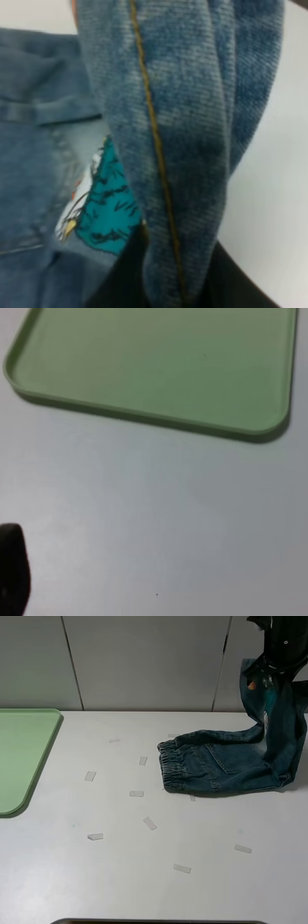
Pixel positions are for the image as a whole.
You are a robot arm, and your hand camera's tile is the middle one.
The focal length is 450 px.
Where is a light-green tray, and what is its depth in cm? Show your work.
Position in the image: (162, 342)
Edge pixels: (20, 330), (293, 352)
Span in the image = √((293 − 20)² + (352 − 330)²) = 274 px
Actual span ≈ 24.9 cm
Distance = focal length × actual span ÷ span in the image = 450 × 24.9 ÷ 274 = 40.9 cm
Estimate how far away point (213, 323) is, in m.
0.430
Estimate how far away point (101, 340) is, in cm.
41.6
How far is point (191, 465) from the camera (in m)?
0.363
